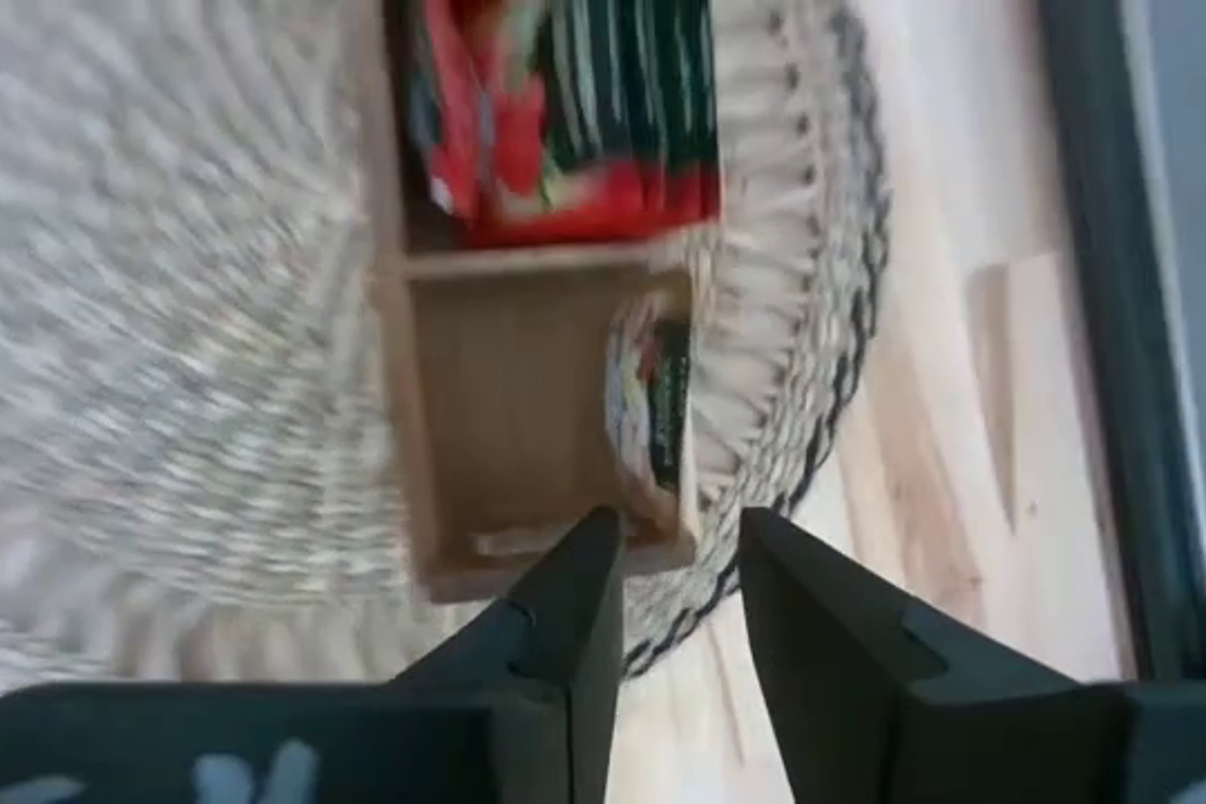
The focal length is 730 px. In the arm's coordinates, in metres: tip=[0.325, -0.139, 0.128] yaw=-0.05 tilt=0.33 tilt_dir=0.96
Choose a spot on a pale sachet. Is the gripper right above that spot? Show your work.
Pale sachet: pixel (651, 385)
Where the gripper would land: (581, 439)
Gap right in the picture ≈ 0.013 m
Gap up in the picture ≈ 0.018 m
Picture right, in the arm's axes = (cos(yaw), sin(yaw)) = (cos(-0.05), sin(-0.05)) = (0.999, -0.050)
Picture up, in the arm's axes = (-sin(yaw), cos(yaw)) = (0.050, 0.999)
Move = gap right * picture right + gap up * picture up = 0.013 * (0.999, -0.050) + 0.018 * (0.050, 0.999) = (0.014, 0.017) m
New position = tip + move = (0.325, -0.139) + (0.014, 0.017) = (0.339, -0.122) m
Length of the move = sqrt(0.014^2 + 0.017^2) = 0.022 m
Lined up (within 0.02 m)? 0.022 >= 0.02, so no
